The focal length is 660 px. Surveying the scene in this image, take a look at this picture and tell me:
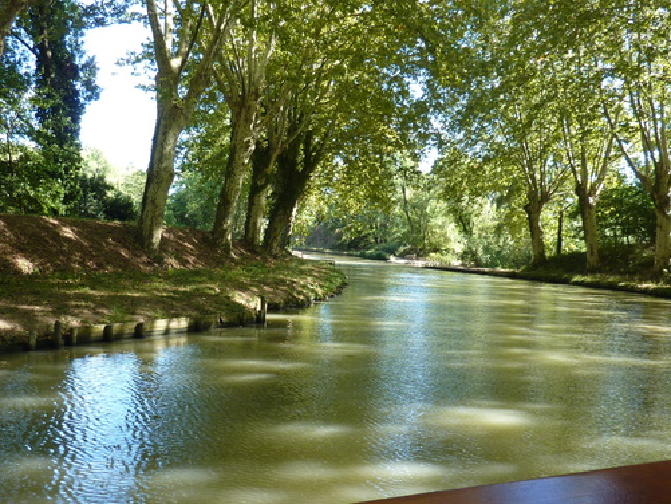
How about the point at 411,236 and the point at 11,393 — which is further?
the point at 411,236

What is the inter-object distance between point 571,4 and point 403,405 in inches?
504

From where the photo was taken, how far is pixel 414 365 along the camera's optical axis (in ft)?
26.2

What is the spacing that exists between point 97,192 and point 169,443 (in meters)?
22.1

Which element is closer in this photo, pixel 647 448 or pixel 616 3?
pixel 647 448

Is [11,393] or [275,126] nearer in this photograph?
[11,393]

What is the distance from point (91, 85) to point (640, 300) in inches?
773

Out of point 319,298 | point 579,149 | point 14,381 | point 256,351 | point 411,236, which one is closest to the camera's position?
point 14,381

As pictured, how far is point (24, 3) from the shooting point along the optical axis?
33.5 feet

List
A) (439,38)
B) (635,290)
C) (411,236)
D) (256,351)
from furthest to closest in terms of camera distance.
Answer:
(411,236)
(635,290)
(439,38)
(256,351)

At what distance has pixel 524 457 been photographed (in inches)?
178

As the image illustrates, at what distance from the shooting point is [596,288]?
83.4 ft

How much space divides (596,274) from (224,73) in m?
17.3

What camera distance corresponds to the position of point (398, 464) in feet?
14.1

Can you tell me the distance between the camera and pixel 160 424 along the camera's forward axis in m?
5.02

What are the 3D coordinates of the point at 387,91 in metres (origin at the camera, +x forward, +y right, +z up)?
(21.59, 1.66, 5.14)

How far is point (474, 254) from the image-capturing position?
147 ft

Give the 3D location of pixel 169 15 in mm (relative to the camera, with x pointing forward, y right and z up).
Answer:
(14245, -3599, 5108)

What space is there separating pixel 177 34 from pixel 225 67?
7.89 ft

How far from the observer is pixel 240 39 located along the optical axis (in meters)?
21.6

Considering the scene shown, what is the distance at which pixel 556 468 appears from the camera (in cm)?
434

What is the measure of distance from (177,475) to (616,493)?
3.13 metres

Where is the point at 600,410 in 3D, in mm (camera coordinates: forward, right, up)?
(6055, 2378, -1431)
